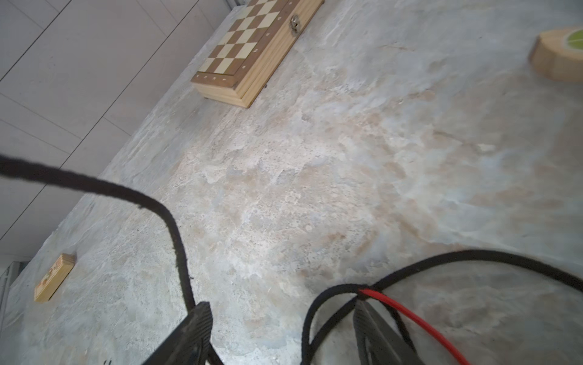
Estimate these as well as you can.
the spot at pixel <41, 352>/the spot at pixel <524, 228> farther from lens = spot at pixel <41, 352>
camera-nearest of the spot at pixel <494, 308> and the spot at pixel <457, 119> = spot at pixel <494, 308>
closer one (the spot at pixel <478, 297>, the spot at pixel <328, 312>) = spot at pixel <478, 297>
